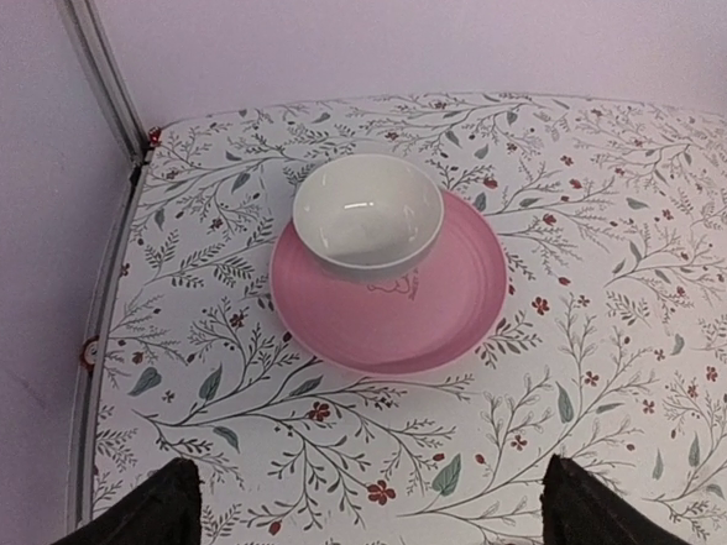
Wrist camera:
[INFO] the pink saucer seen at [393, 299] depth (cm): 35.0
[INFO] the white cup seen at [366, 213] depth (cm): 36.5
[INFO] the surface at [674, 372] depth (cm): 30.7
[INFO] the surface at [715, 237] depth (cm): 39.2
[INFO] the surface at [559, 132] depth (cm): 48.1
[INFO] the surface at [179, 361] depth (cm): 32.5
